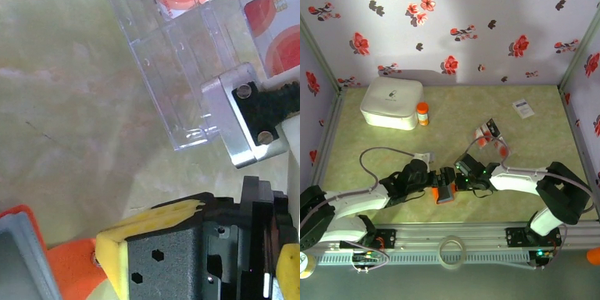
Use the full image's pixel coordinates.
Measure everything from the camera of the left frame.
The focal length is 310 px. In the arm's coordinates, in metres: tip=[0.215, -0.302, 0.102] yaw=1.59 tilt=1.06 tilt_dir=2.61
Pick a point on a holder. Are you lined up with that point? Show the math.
Holder: pixel (67, 277)
Spot straight below the gripper: (12, 241)
Error right in the picture: about 0.039 m
Error up in the picture: about -0.019 m
Picture right, in the arm's axes = (cos(yaw), sin(yaw)) = (cos(1.59), sin(1.59)) = (-0.019, 1.000)
Picture up, in the arm's axes = (-sin(yaw), cos(yaw)) = (-1.000, -0.019)
Move = error right * picture right + error up * picture up = 0.039 * (-0.019, 1.000) + (-0.019) * (-1.000, -0.019) = (0.018, 0.039) m
New position = tip + move = (0.215, -0.302) + (0.018, 0.039) = (0.233, -0.263) m
Distance to move = sqrt(0.018^2 + 0.039^2) = 0.043 m
Lined up (within 0.02 m)? 0.043 >= 0.02, so no
